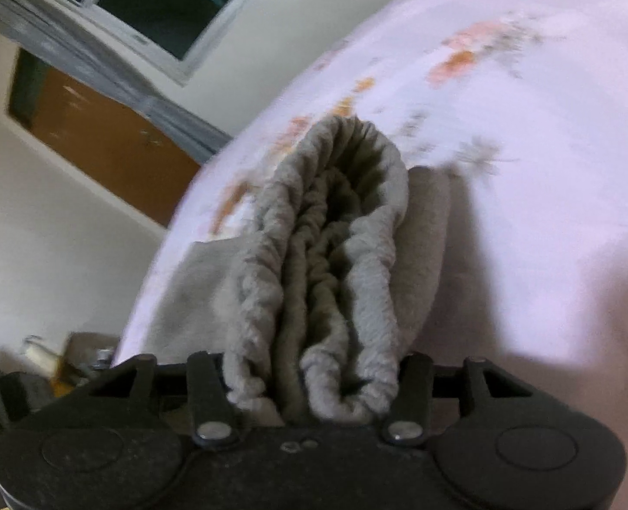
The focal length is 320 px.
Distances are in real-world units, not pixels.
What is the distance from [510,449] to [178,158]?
7.567 feet

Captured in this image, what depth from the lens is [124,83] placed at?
1.451m

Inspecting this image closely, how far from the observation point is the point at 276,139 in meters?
0.584

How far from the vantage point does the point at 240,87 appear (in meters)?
1.643

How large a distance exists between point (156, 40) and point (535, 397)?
2183 millimetres

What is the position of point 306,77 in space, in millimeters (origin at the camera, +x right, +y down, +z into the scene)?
(-21, -484, 791)

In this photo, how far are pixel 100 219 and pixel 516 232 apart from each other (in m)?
2.821

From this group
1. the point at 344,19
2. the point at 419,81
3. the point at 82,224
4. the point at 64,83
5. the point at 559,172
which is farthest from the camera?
the point at 82,224

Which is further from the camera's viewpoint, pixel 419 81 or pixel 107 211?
pixel 107 211

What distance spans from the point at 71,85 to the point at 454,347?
254.2 centimetres

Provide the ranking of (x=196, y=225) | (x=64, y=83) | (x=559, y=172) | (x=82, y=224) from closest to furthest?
(x=559, y=172)
(x=196, y=225)
(x=64, y=83)
(x=82, y=224)

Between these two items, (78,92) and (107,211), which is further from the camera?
(107,211)

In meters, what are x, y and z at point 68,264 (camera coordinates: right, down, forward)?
(-1.834, 0.057, 1.913)

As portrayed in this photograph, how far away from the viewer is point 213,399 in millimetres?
66

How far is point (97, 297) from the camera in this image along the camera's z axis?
201.8cm

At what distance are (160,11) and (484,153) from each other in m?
2.038

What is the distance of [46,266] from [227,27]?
201.1cm

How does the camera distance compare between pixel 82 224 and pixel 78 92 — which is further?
pixel 82 224

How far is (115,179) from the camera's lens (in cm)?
219.8

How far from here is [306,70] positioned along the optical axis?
0.853 meters

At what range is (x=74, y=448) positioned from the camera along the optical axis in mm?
39

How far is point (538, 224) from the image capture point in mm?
130

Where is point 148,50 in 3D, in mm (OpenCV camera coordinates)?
(-995, -1242, 1471)
